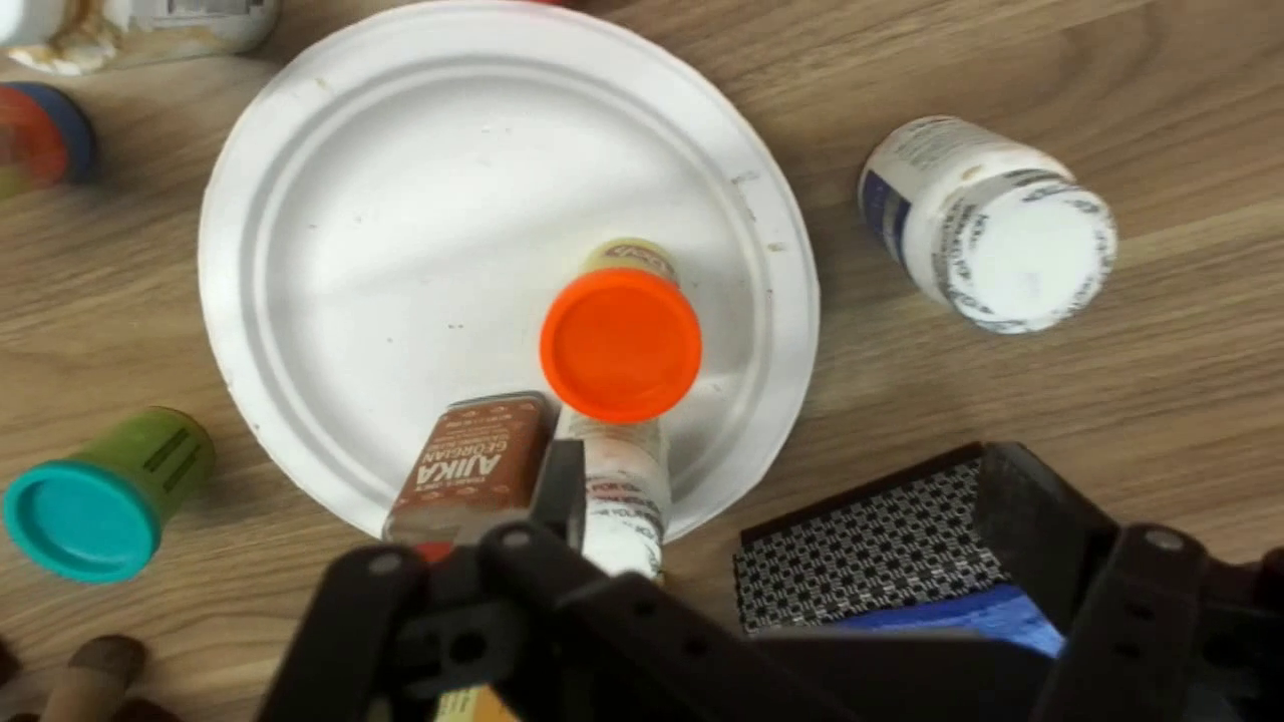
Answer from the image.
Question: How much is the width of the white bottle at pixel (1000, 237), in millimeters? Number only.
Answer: 44

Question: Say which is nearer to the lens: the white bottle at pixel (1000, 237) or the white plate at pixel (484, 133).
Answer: white bottle

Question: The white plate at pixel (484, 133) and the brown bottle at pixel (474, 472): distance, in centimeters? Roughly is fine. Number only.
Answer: 11

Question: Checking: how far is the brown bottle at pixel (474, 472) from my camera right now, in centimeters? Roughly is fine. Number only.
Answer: 24

